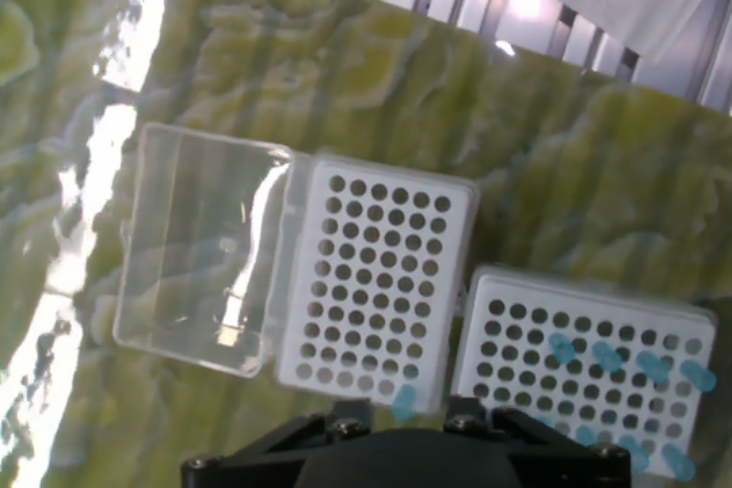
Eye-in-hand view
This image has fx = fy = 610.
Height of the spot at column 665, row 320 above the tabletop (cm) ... 5.8
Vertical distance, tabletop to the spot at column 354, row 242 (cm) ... 5.3
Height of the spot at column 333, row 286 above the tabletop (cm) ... 5.3
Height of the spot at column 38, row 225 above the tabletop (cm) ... 0.0
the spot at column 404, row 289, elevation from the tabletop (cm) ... 5.3
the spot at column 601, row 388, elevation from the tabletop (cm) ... 6.1
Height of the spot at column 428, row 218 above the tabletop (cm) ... 5.5
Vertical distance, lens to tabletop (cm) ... 34.4
